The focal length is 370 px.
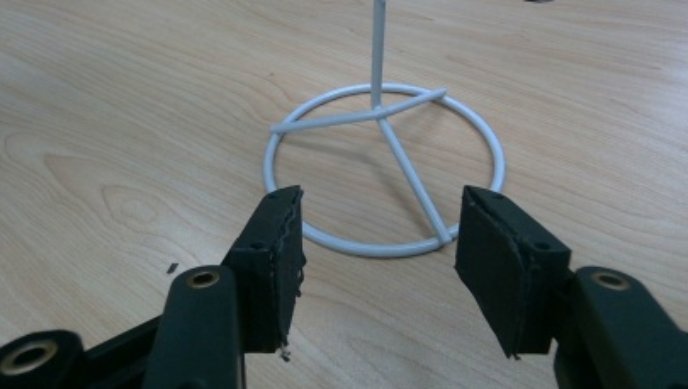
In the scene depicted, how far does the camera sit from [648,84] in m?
0.249

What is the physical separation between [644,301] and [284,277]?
0.211 ft

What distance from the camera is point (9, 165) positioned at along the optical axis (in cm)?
22.7

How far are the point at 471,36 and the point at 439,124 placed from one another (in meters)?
0.122

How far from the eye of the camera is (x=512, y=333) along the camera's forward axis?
0.075m

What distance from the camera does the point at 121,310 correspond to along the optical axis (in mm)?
163

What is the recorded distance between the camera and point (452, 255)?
6.73 inches

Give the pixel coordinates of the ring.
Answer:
(495, 148)

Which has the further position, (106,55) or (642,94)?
(106,55)

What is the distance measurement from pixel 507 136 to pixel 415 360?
14.5cm

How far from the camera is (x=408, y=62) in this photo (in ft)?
0.922

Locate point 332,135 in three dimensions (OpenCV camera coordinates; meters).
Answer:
(-0.007, -0.037, 0.230)

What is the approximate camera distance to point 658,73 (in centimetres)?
25.6

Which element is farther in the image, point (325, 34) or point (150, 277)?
point (325, 34)

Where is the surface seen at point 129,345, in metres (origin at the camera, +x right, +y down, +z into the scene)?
(-0.037, 0.026, 0.063)

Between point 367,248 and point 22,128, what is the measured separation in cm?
25.2

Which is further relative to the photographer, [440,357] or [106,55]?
[106,55]

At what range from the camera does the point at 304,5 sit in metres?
0.354
